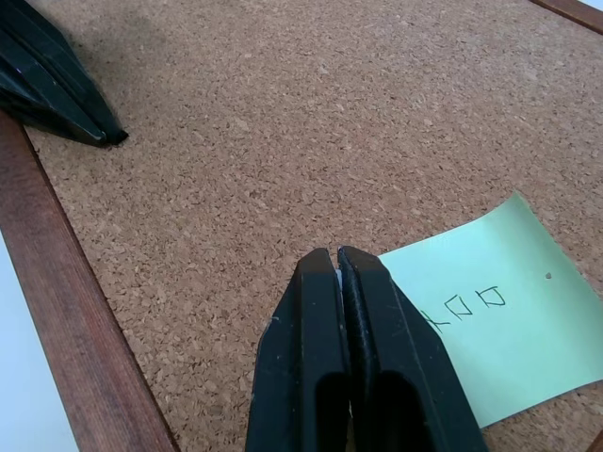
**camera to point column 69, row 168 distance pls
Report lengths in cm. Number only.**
13.1

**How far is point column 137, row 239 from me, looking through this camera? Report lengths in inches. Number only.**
4.5

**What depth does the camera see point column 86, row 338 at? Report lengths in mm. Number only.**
97

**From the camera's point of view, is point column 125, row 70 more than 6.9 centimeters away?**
Yes

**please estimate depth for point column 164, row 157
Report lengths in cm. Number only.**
13.4

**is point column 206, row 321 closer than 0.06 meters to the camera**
No

